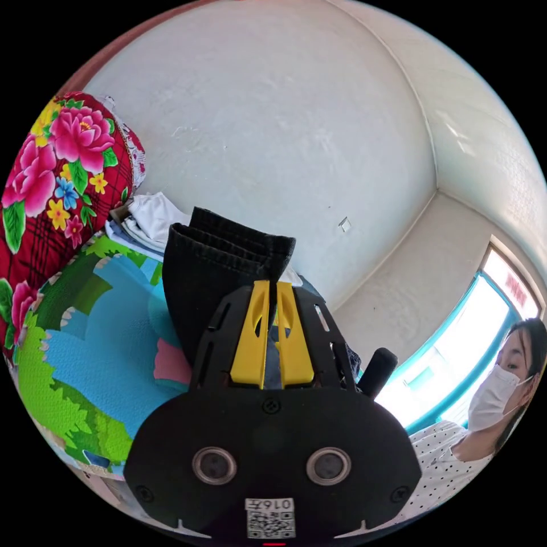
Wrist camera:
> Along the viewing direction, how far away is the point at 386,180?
~1101 mm
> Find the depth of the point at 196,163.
~705 mm
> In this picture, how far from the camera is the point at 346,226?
~1321 mm
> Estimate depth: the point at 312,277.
~1596 mm
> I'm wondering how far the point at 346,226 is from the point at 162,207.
~1359 mm
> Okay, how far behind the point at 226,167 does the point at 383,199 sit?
~435 mm
